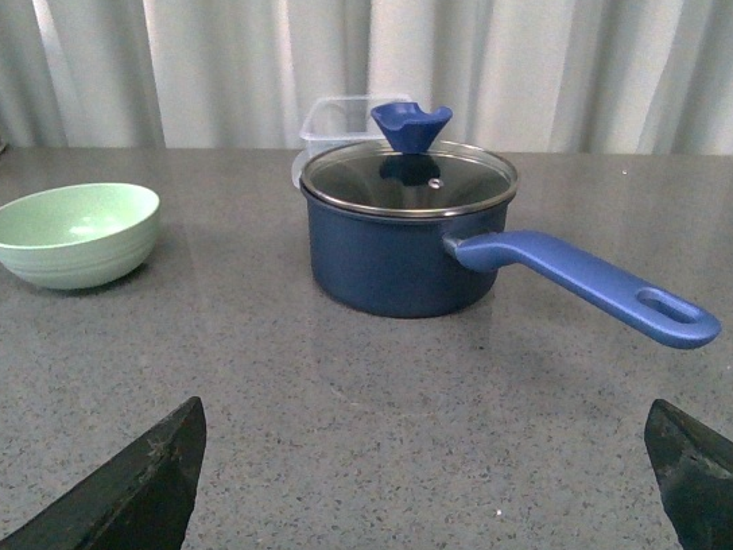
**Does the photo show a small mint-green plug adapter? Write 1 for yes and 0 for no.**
0

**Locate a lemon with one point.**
lemon not visible

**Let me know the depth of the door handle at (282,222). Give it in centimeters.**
not visible

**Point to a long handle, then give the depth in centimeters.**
(586,285), 25.9 cm

